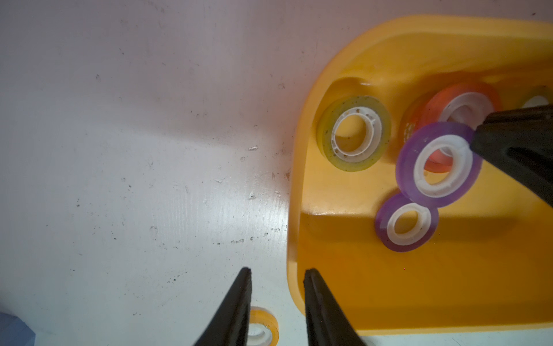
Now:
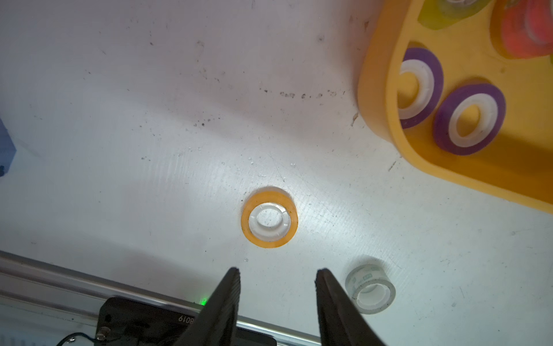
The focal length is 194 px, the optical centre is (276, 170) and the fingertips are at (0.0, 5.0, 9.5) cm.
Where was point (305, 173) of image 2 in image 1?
[273, 291]
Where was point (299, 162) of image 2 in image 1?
[265, 284]
